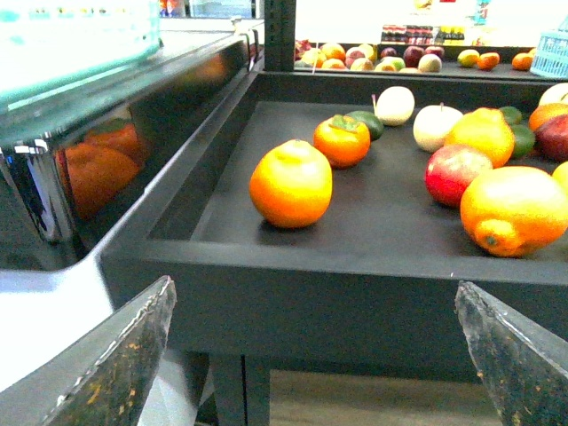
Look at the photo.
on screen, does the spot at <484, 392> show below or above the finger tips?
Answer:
In the camera image, the spot at <484, 392> is below the finger tips.
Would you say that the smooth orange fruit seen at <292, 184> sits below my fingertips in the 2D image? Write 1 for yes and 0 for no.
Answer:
0.
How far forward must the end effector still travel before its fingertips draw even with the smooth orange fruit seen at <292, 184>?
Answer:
It's 24.5 cm.
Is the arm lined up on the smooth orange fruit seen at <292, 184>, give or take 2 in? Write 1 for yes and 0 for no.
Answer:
0
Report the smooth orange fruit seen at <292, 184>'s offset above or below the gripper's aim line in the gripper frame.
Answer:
It's 7.9 cm down in the gripper's frame.
